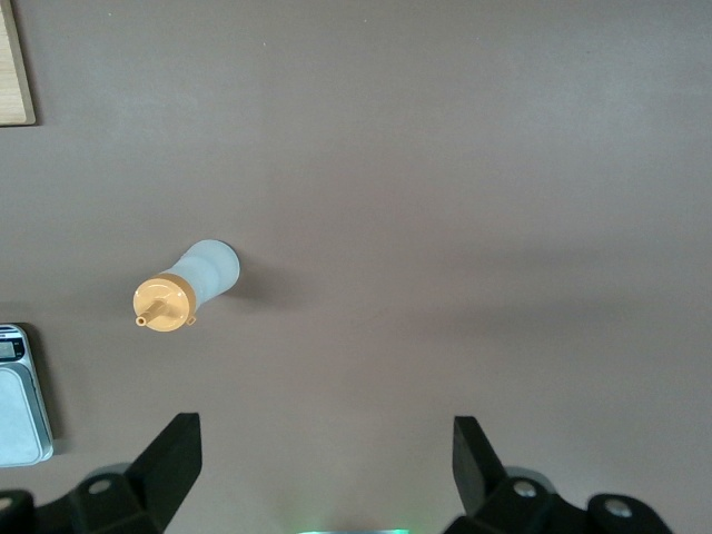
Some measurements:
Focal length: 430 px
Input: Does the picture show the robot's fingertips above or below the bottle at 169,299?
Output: below
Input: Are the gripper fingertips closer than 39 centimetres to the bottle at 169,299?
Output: yep
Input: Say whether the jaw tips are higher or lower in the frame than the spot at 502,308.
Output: lower
